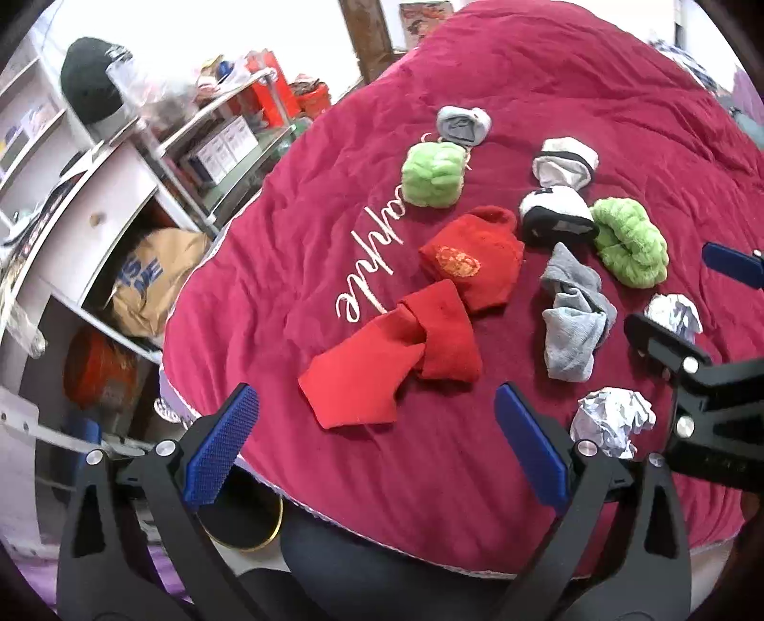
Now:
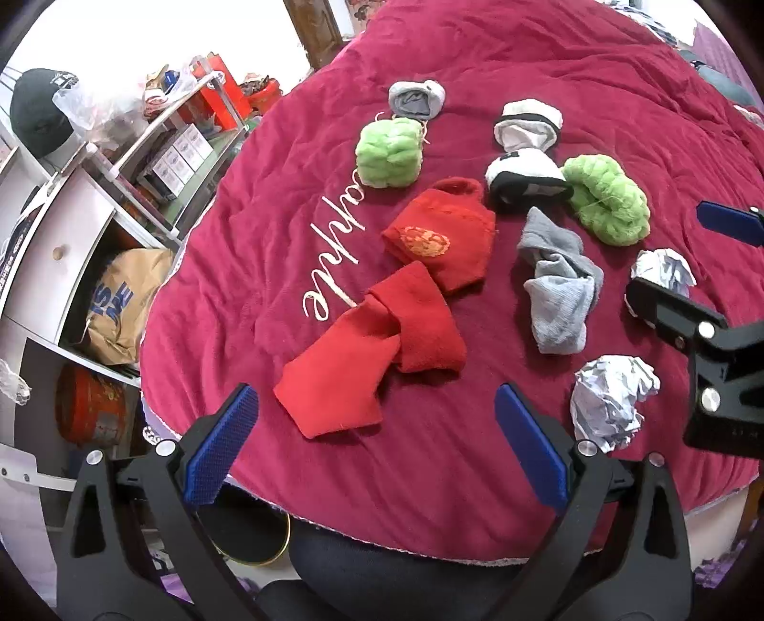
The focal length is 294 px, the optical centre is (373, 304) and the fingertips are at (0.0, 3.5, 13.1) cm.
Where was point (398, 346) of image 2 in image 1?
[422, 354]
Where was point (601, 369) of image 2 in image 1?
[602, 399]
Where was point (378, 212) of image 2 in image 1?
[417, 229]
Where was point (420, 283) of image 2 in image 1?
[448, 299]
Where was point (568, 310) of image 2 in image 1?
[579, 341]
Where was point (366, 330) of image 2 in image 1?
[393, 336]
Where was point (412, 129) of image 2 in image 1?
[457, 155]
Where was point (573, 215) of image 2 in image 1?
[596, 254]
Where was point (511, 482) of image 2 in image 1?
[503, 496]
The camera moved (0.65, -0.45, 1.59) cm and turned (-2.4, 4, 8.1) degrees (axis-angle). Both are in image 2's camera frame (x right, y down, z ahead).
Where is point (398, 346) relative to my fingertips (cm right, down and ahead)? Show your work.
In image 1: (422, 354)
Lens distortion: small
Without the rotation = (422, 354) rotated by (2.4, -4, -8.1) degrees = (407, 335)
Disparity in y = 335 - 346 = -11 px
Pixels from centre = 335 - 304 = 31 px
Depth = (focal length * move down - pixels from centre * move ahead) / disparity = (294 * (-0.45) - 31 * 1.59) / (-11) = (-132.3 - 49.29) / (-11) = -181.59 / (-11) = 16.5 cm
Right of the camera = (x - centre x) * depth / focal length = (398 - 373) * 16.5 / 294 = 1.4 cm
Down from the camera = (y - centre y) * depth / focal length = (346 - 304) * 16.5 / 294 = 2.4 cm
Offset = (right, down, depth) - fingertips = (1.4, 2.4, 16.5) - (0.0, 3.5, 13.1) = (1.4, -1.1, 3.4) cm
Would the fingertips close on that exact spot? no
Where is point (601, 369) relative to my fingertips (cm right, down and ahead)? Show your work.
In image 1: (602, 399)
Lens distortion: too large to triangulate
Depth ≈ 12.3 cm
Right of the camera ≈ 12.6 cm
Down from the camera ≈ 3.6 cm
Offset = (right, down, depth) - fingertips = (12.6, 3.6, 12.3) - (0.0, 3.5, 13.1) = (12.6, 0.1, -0.8) cm
Would the fingertips close on that exact spot? no
